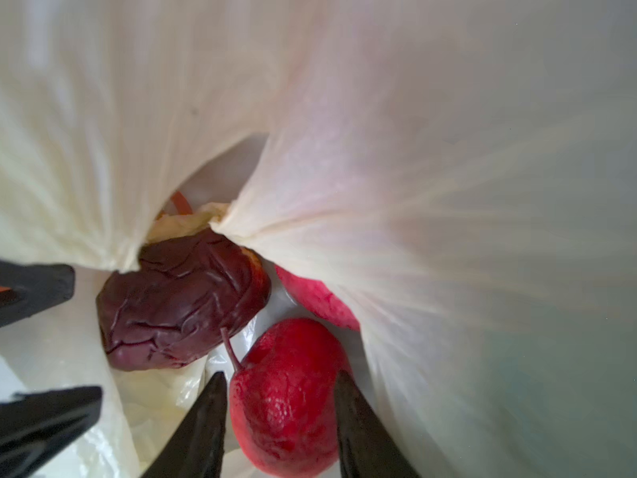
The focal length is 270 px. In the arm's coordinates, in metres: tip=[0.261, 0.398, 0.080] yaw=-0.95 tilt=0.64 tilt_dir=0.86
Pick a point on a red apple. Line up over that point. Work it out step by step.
Red apple: pixel (287, 405)
Going straight down, the gripper lands at: (291, 368)
Offset right in the picture: about -0.001 m
Offset up in the picture: about -0.013 m
Picture right, in the arm's axes = (cos(yaw), sin(yaw)) = (cos(-0.95), sin(-0.95)) = (0.582, -0.813)
Picture up, in the arm's axes = (-sin(yaw), cos(yaw)) = (0.813, 0.582)
Move = offset right * picture right + offset up * picture up = -0.001 * (0.582, -0.813) + (-0.013) * (0.813, 0.582) = (-0.011, -0.007) m
New position = tip + move = (0.261, 0.398) + (-0.011, -0.007) = (0.250, 0.391) m
Distance to move = sqrt((-0.011)^2 + (-0.007)^2) = 0.013 m
Already lined up (within 0.02 m)? 0.013 < 0.02, so yes
